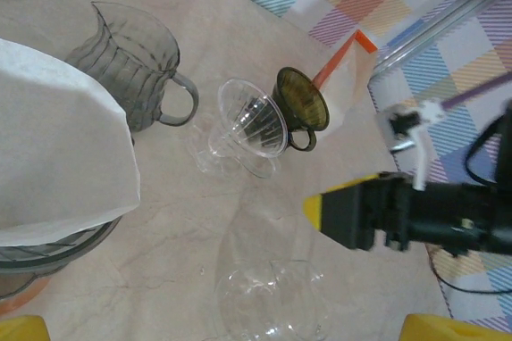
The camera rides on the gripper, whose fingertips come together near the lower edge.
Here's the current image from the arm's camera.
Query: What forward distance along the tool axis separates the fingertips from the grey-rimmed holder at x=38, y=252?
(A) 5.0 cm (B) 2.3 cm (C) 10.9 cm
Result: A
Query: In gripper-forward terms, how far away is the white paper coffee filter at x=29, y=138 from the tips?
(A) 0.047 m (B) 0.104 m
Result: B
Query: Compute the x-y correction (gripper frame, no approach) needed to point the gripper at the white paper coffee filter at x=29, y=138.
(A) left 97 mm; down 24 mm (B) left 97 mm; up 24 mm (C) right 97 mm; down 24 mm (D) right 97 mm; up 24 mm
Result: B
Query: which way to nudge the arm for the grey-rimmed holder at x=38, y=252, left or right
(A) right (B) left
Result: B
